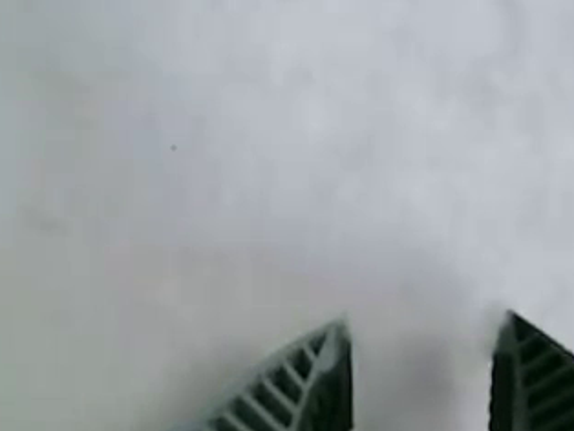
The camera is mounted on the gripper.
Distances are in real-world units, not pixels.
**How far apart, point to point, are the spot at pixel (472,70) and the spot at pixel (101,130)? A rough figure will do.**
3 inches

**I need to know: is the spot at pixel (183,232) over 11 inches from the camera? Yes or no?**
No

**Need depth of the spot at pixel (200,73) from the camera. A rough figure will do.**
6 inches

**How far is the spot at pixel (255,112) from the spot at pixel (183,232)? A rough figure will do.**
1 inch

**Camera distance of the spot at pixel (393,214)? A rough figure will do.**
6 inches

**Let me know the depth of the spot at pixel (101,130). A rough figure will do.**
6 inches

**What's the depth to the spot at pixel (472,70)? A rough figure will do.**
6 inches

